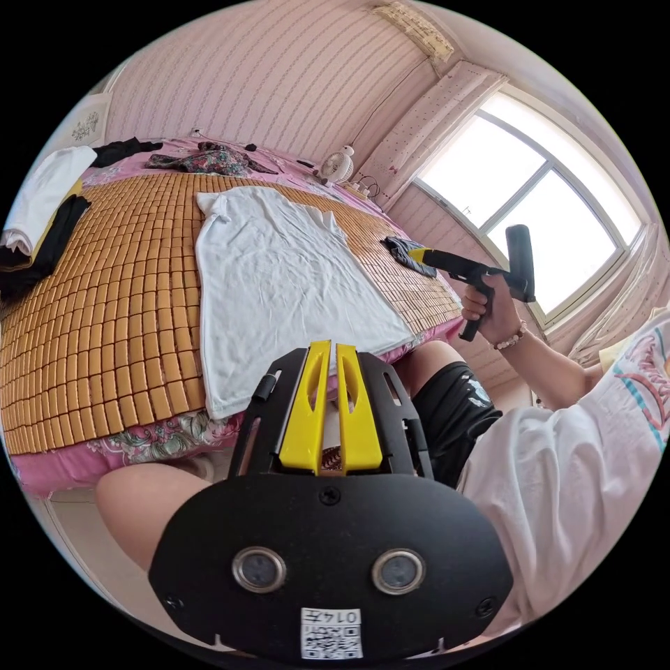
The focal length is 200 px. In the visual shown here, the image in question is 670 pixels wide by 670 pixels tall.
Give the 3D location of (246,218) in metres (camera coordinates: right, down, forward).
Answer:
(-0.287, -0.383, 0.505)

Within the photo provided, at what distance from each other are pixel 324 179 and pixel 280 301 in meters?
1.35

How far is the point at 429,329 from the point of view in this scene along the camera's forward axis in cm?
73.4

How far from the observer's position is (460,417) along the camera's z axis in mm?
379

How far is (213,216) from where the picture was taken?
0.38 metres

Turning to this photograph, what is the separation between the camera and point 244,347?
0.31 metres

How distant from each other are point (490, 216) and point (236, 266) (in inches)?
96.27

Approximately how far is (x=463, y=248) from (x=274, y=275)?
2041 mm

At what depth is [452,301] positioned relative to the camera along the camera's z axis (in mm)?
1113

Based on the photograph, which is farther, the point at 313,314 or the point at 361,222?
the point at 361,222

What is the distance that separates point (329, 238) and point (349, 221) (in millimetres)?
363

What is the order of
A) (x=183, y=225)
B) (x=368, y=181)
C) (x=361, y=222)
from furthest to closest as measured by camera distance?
(x=368, y=181) > (x=361, y=222) > (x=183, y=225)

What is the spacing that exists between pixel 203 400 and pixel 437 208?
98.11 inches

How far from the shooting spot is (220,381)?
255 millimetres

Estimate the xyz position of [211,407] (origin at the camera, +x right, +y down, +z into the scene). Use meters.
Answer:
(-0.174, 0.092, 0.226)

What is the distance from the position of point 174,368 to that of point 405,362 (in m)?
0.61

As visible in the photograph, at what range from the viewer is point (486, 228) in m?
1.52

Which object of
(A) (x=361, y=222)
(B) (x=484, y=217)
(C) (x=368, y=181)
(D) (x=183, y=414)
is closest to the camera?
(D) (x=183, y=414)

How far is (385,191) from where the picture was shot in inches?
73.08

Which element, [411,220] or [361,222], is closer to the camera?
[361,222]

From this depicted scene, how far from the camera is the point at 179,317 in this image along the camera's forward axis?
266 mm

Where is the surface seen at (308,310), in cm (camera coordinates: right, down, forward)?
(-6.5, -6.5, 43.1)

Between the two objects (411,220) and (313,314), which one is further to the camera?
(411,220)
